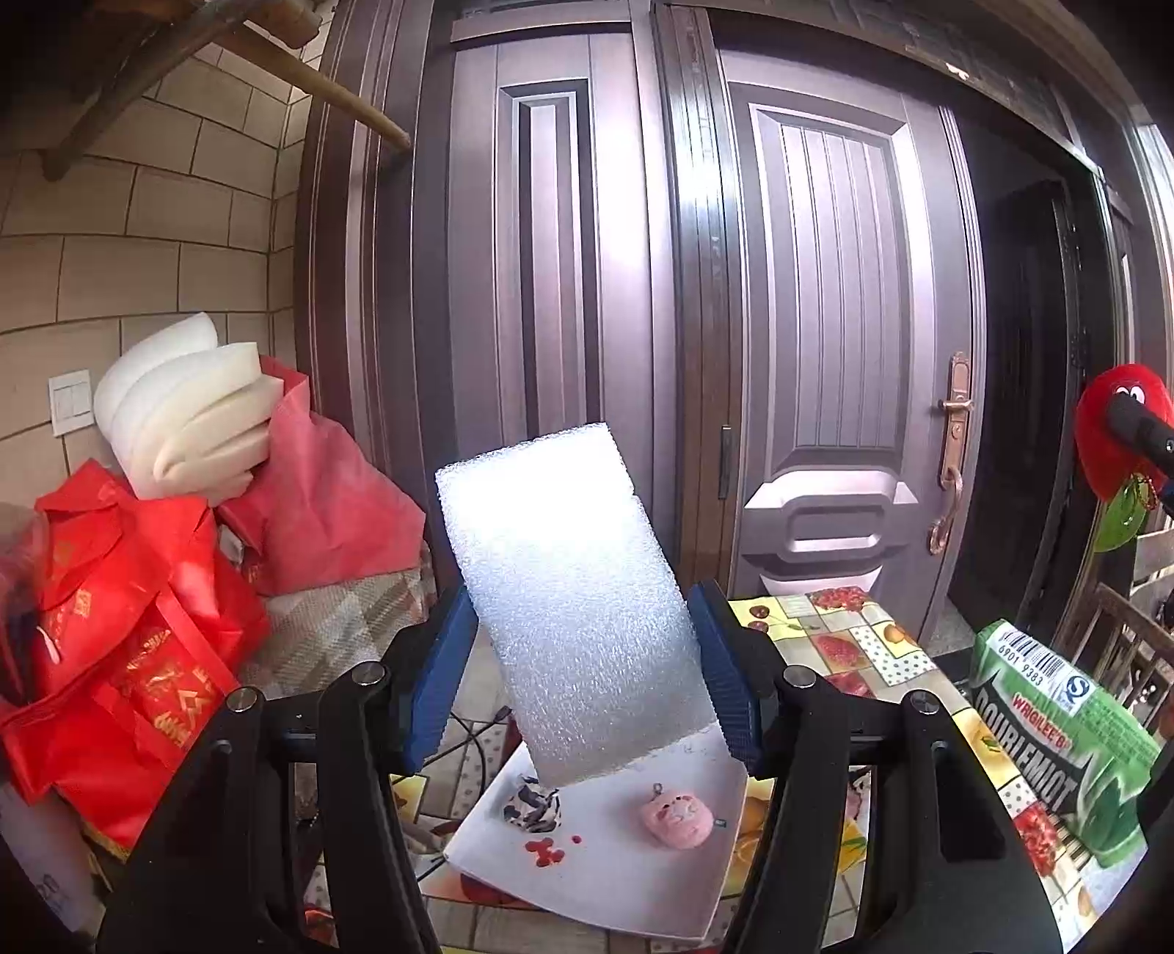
How wide is the white foam block seen at (569, 577), for grasping purposes? (in mm) Answer: 47 millimetres
Please compute the straight-line distance between the pink pig seen at (679, 820) and the white foam block seen at (569, 577). (in mm) Answer: 401 millimetres
Which of the white foam block seen at (569, 577) or the pink pig seen at (679, 820) is the shorter distance from the camera? Answer: The white foam block
